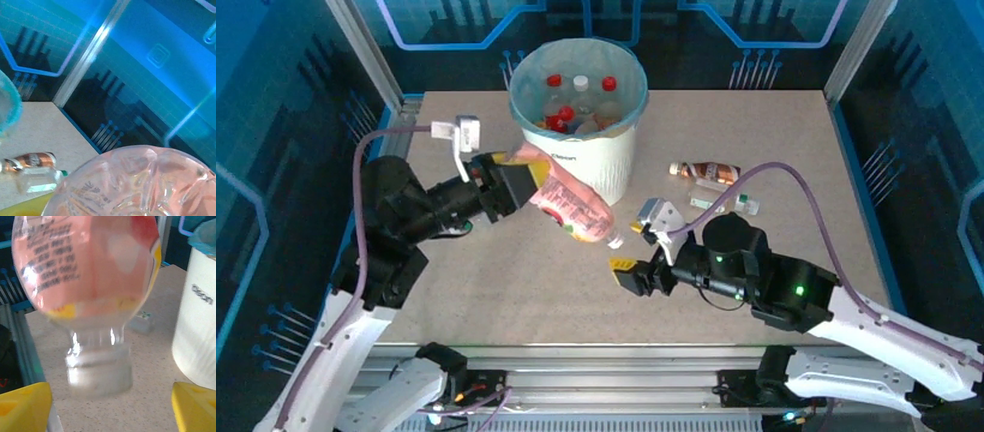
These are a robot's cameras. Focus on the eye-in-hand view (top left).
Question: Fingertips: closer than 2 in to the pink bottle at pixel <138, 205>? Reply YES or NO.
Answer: YES

